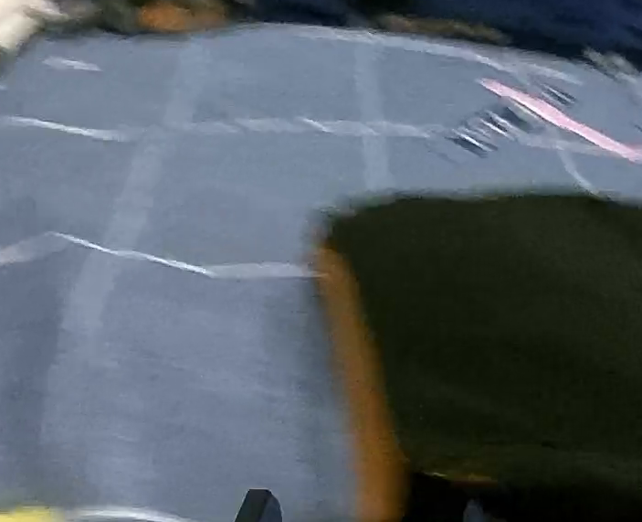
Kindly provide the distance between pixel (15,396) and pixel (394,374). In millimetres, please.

142 mm.

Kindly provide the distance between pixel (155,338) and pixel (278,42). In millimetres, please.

288 mm.

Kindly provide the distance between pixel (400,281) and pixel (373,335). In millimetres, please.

24 mm.

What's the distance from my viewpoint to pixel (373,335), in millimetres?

182 mm.

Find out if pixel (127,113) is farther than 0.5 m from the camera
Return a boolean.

False

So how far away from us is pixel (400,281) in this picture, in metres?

0.196 m.

